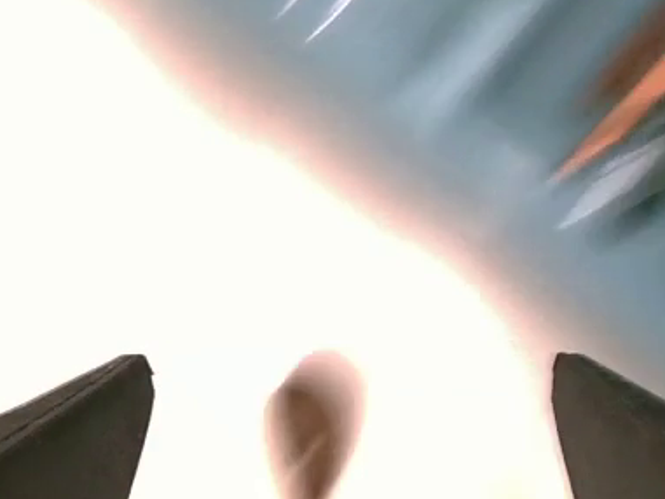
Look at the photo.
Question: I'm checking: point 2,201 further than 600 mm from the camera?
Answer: No

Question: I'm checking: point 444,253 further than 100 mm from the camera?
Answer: Yes

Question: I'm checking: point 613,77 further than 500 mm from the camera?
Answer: No

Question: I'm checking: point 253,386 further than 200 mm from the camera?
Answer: Yes

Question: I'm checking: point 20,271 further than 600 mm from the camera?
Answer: No

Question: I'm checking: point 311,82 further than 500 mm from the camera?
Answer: No

